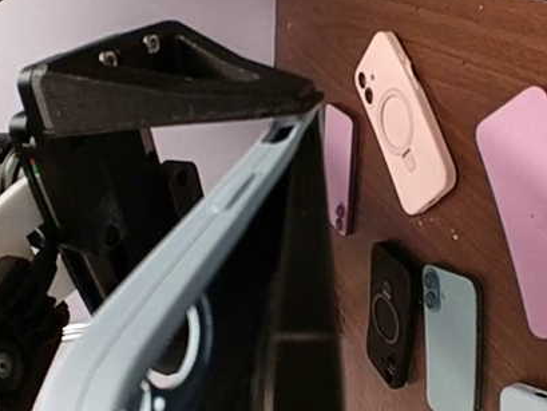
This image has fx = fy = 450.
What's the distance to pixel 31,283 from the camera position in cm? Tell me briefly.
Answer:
Estimated at 12.6 centimeters.
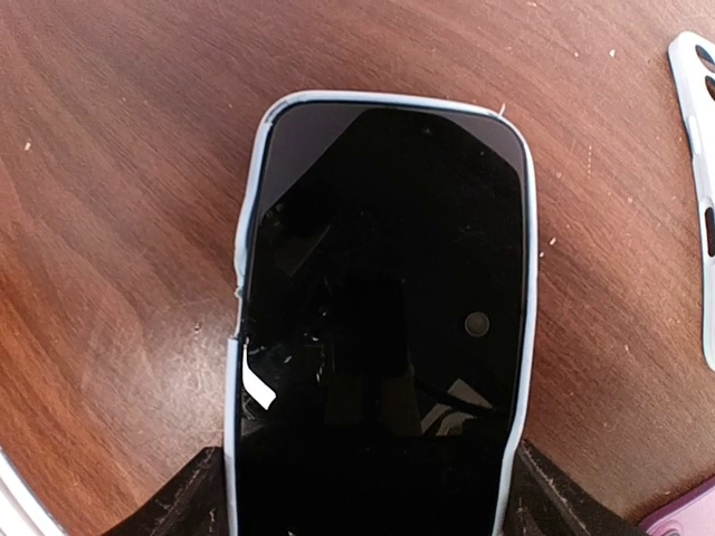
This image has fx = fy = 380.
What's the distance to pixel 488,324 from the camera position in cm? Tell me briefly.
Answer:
Estimated at 9.5 centimeters.
